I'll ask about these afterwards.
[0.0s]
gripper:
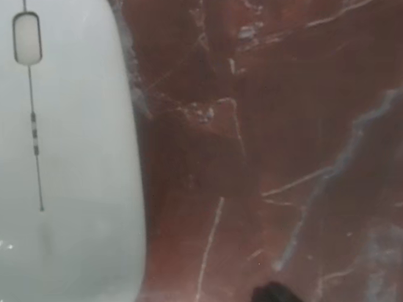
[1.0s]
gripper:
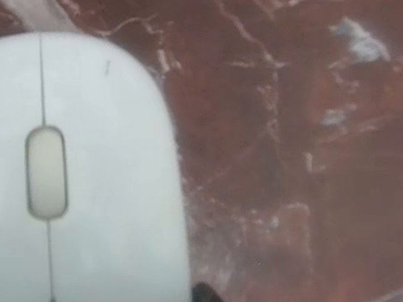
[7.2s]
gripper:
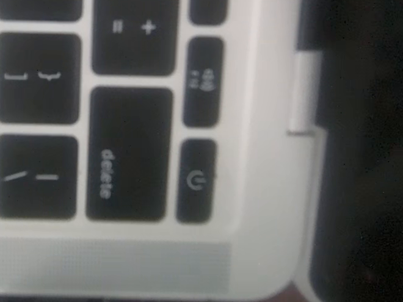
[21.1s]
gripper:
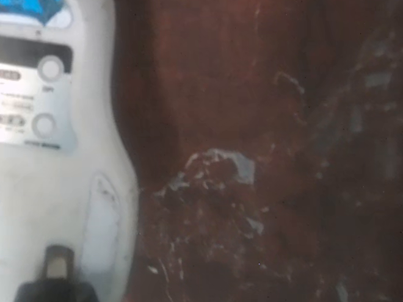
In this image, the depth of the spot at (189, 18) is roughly 12 cm.
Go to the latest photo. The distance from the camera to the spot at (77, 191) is 9 cm.
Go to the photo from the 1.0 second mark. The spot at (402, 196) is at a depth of 13 cm.
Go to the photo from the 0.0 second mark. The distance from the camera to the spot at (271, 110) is 16 cm.
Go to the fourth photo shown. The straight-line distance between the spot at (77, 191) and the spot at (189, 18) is 6 cm.
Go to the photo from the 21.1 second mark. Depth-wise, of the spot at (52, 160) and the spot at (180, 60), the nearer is the spot at (52, 160).
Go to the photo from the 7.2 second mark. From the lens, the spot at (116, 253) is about 9 cm away.
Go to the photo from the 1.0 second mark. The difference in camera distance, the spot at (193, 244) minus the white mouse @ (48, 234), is 4 cm.
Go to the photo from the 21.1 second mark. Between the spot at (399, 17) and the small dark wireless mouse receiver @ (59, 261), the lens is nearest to the small dark wireless mouse receiver @ (59, 261).
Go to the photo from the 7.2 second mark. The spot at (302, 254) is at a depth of 10 cm.
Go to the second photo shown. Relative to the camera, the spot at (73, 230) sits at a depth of 8 cm.
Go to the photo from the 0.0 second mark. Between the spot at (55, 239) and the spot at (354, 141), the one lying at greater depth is the spot at (354, 141).
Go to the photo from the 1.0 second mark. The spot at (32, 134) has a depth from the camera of 7 cm.
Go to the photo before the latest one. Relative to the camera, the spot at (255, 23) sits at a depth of 8 cm.
